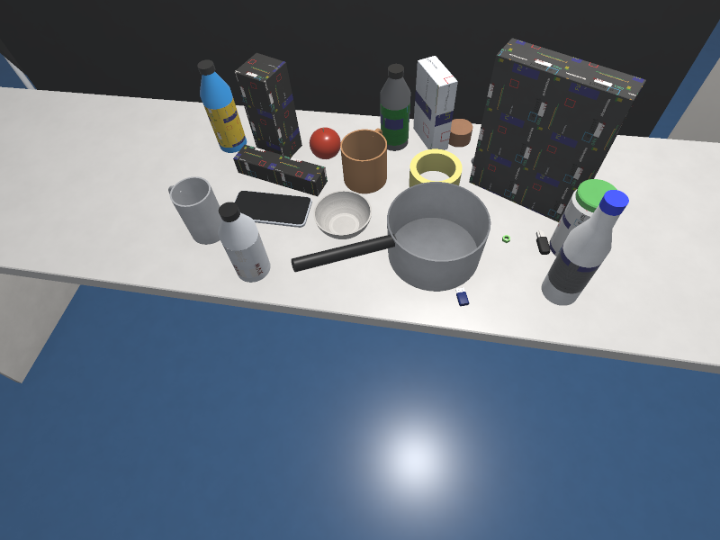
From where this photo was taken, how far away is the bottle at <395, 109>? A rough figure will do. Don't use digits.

ninety centimetres

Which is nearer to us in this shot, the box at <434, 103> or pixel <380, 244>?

pixel <380, 244>

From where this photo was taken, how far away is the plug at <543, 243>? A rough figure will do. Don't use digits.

eighty-two centimetres

